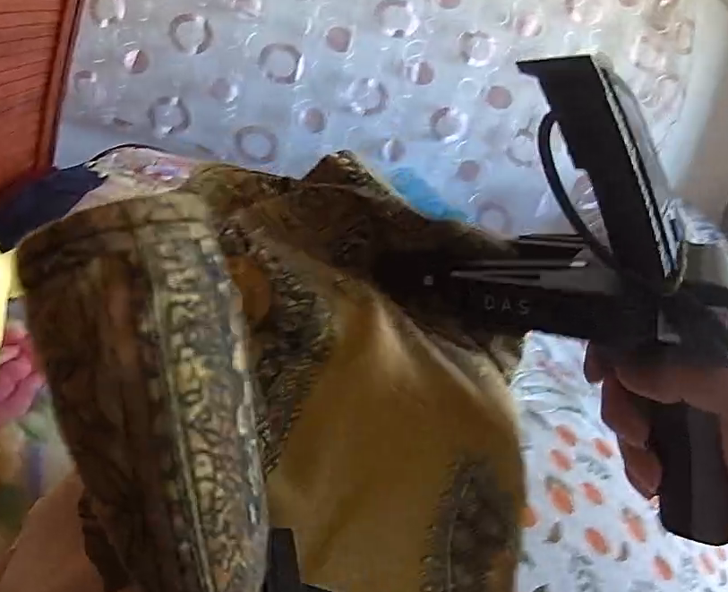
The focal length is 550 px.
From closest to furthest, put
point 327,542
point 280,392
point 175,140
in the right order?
1. point 327,542
2. point 280,392
3. point 175,140

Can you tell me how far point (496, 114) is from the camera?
1.920 metres

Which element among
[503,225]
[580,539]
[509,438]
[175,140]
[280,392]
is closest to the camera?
[280,392]

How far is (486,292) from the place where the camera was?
24.9 centimetres

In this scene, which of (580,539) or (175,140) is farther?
(175,140)

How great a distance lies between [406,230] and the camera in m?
0.274

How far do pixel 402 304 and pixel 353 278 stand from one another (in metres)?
0.025

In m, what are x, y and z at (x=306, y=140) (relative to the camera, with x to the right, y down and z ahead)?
(-0.182, -0.555, 1.907)

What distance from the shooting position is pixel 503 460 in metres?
0.192

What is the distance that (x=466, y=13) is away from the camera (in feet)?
5.713

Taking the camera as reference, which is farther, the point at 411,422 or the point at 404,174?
the point at 404,174

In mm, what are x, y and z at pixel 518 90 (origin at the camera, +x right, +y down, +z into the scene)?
(585, -759, 1879)

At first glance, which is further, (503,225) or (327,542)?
(503,225)

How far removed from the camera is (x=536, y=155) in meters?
1.986

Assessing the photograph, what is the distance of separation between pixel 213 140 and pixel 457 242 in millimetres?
1765

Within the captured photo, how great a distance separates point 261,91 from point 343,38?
339 mm

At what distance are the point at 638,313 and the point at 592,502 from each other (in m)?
0.176

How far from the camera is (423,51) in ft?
5.904

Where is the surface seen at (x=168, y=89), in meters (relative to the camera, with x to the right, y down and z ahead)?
(-0.631, -0.749, 1.758)

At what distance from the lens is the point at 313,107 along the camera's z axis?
6.091ft

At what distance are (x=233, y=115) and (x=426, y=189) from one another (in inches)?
28.63

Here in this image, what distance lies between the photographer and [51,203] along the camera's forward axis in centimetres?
78.1

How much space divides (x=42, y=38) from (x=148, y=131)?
107.0cm
